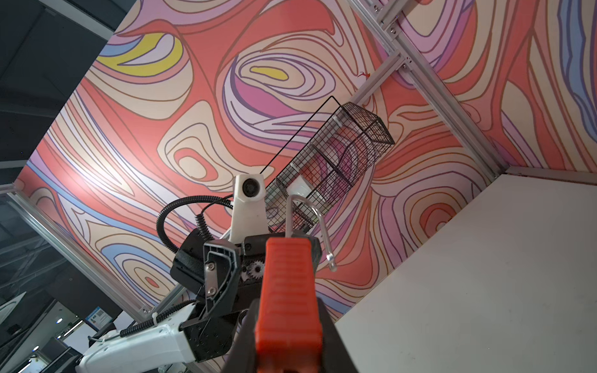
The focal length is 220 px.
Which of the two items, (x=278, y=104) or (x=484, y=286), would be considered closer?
(x=484, y=286)

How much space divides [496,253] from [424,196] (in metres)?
0.217

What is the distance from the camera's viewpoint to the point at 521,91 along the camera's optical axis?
43.6cm

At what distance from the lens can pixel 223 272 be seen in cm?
19.8

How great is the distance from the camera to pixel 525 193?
484mm

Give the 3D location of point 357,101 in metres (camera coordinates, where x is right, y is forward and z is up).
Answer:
(0.146, 0.555, 0.200)

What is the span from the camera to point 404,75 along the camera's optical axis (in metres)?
0.580

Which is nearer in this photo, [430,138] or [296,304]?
[296,304]

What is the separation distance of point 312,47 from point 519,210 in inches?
22.32

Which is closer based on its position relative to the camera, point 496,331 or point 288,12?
point 496,331

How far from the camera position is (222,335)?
11.10 inches

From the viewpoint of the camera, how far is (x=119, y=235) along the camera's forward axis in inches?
24.51

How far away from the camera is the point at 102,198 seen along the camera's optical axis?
0.602 m

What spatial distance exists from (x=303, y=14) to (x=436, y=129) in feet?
1.468

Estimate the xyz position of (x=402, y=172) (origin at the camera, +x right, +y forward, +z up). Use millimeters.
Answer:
(287, 622, 37)

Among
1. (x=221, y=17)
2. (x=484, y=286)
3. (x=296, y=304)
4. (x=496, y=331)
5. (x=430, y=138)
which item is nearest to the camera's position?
(x=296, y=304)

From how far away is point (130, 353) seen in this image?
290mm

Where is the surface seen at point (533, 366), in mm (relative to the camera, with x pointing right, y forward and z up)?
(302, 301, -217)

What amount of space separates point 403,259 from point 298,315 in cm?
68.6

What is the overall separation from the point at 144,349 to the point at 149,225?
0.417 metres

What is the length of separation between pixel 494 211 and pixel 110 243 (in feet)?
3.357

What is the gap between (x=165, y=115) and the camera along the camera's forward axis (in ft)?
1.869

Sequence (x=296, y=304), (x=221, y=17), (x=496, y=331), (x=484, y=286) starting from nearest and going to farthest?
1. (x=296, y=304)
2. (x=496, y=331)
3. (x=484, y=286)
4. (x=221, y=17)
